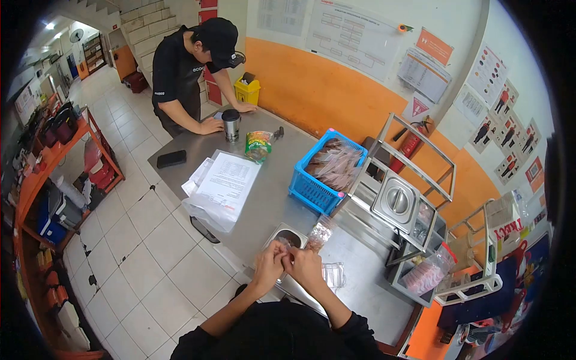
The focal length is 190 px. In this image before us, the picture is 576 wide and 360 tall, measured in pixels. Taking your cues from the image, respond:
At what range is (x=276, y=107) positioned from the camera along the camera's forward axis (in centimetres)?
220.8

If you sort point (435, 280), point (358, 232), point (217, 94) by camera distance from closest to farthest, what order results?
point (435, 280) → point (358, 232) → point (217, 94)

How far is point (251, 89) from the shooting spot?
203.4 centimetres

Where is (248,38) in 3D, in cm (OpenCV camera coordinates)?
(-34.4, -168.5, 172.4)

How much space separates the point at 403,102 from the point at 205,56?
153.8 cm

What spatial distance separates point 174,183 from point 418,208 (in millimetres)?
1171

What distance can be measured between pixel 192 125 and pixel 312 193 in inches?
26.15

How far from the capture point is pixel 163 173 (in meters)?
0.768

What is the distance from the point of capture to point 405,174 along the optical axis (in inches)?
58.72

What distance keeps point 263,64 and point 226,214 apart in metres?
1.911

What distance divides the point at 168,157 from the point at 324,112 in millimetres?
1523

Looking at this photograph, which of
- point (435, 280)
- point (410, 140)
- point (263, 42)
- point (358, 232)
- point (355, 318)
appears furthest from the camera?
point (263, 42)

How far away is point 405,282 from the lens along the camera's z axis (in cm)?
52.3

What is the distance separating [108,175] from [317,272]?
6.623ft

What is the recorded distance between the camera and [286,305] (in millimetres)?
1211

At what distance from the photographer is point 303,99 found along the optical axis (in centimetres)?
184.4

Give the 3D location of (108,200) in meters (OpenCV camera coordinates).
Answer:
(-1.757, 0.219, 1.298)

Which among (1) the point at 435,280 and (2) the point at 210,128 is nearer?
(1) the point at 435,280

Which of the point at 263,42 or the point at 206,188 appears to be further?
the point at 263,42

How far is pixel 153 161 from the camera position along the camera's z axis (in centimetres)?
78.3

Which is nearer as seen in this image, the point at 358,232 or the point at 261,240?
the point at 261,240

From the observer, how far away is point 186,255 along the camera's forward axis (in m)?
1.223

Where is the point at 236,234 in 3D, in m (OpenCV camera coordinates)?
(-0.158, 0.212, 0.675)
